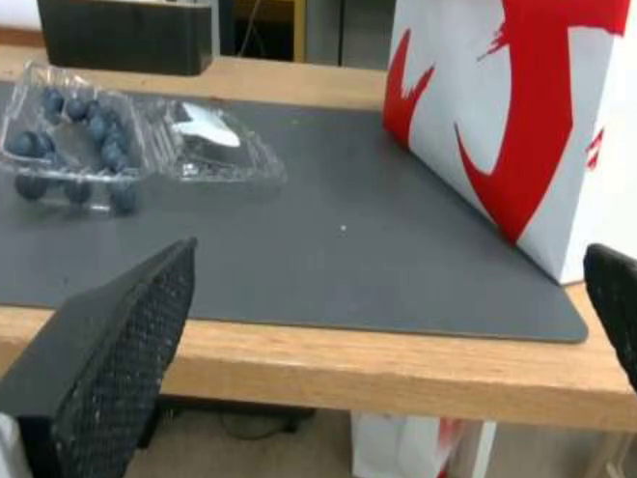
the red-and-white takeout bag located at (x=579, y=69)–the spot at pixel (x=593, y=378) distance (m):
0.138
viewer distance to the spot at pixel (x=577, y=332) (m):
0.278
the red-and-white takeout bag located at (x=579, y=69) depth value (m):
0.273
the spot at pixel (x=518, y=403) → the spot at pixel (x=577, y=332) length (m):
0.062
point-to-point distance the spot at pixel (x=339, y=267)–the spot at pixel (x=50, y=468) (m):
0.259
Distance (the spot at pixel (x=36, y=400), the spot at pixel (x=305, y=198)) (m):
0.336
